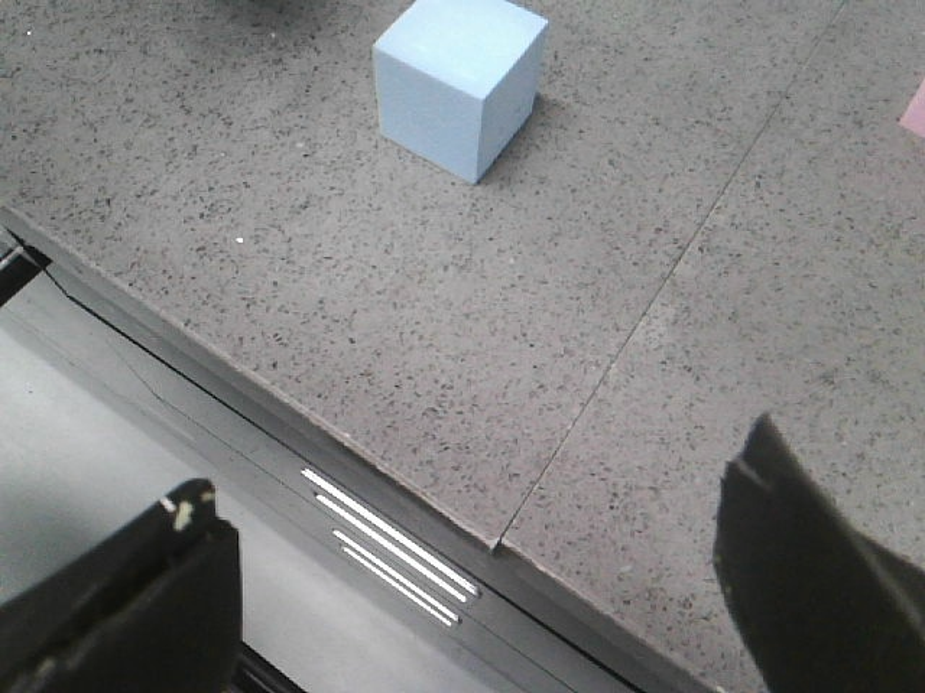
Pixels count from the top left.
fingertips—the blue block distance? [cm] -> 25.0 centimeters
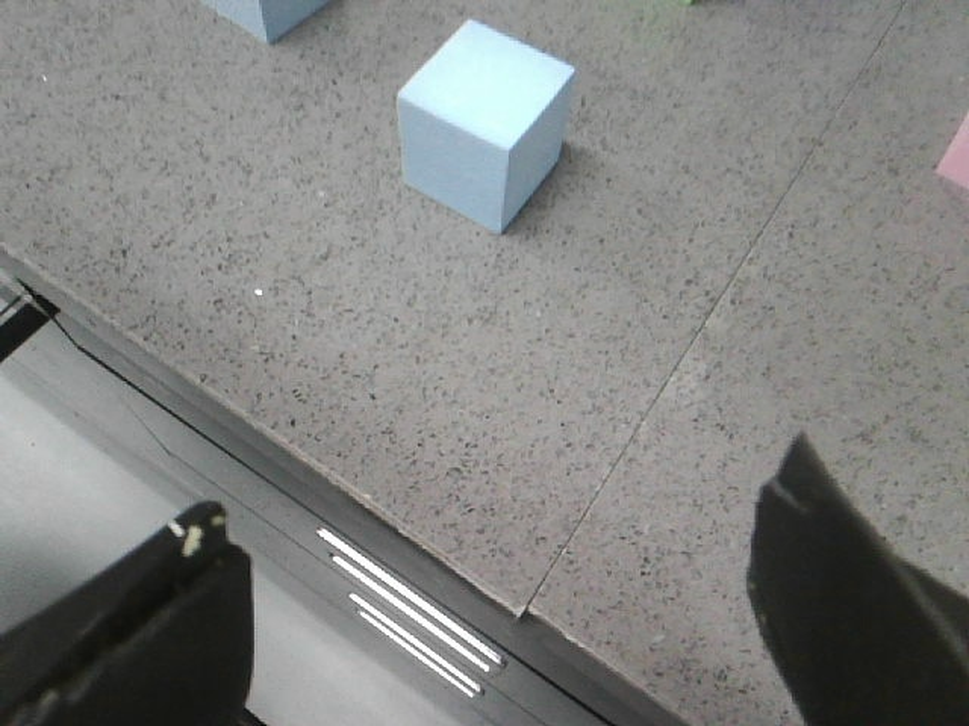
fingertips—the blue block located at (482, 114) distance? [cm] -> 24.6 centimeters
